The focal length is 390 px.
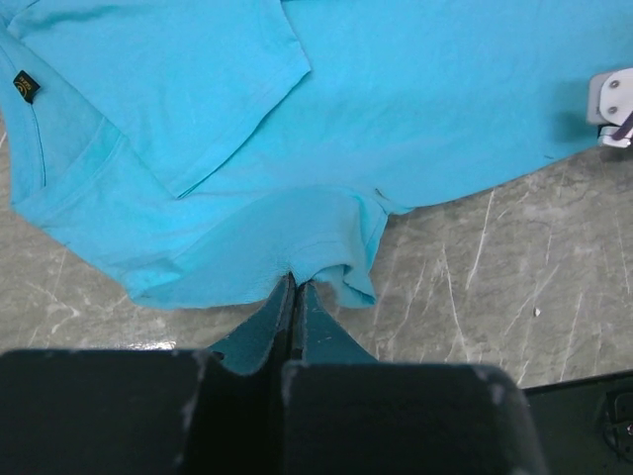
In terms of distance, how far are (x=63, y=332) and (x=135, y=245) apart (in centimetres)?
8.7

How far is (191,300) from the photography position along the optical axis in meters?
0.27

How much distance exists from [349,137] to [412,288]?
0.15 metres

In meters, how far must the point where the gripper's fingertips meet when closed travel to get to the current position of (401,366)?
0.12

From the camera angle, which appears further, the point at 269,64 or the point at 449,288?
the point at 449,288

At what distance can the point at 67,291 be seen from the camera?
0.988 ft

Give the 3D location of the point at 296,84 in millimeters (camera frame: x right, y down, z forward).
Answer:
(-17, -137, 342)

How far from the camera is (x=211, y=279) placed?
0.910 feet

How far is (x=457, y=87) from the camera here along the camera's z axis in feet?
1.23

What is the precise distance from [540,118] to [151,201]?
385 mm

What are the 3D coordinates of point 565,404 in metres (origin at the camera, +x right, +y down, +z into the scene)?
(0.251, 0.165, 0.385)

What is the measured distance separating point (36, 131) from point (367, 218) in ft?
0.88

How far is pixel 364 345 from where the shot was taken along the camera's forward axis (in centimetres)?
34.8

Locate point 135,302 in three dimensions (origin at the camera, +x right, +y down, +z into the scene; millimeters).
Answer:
(-136, 47, 292)

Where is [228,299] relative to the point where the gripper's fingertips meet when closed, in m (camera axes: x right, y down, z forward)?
(-0.051, 0.021, 0.105)

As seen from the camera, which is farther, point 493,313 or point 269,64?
point 493,313

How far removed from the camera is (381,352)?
35.0cm

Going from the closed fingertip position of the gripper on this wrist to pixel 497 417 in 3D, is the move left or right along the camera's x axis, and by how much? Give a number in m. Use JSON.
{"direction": "right", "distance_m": 0.020}

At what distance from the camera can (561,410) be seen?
38.3cm

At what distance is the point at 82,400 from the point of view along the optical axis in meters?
0.03

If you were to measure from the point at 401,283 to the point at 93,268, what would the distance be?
261mm

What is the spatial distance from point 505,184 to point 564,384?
8.30 inches

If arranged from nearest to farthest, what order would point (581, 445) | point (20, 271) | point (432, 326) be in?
point (20, 271), point (432, 326), point (581, 445)

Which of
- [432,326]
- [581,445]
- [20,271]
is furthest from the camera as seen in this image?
[581,445]

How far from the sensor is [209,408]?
39 mm

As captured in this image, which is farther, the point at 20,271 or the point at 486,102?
the point at 486,102

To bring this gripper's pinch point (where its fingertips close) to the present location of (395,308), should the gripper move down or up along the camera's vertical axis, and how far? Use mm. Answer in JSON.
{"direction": "down", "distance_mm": 45}
